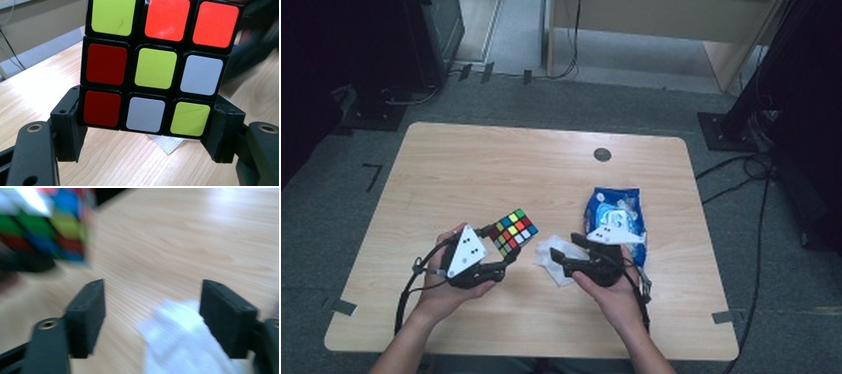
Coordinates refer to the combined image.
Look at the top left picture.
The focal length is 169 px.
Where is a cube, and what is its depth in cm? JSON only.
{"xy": [154, 66], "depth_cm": 7.4}
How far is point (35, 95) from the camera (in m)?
0.343
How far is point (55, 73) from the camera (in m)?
0.401
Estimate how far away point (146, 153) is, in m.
0.208
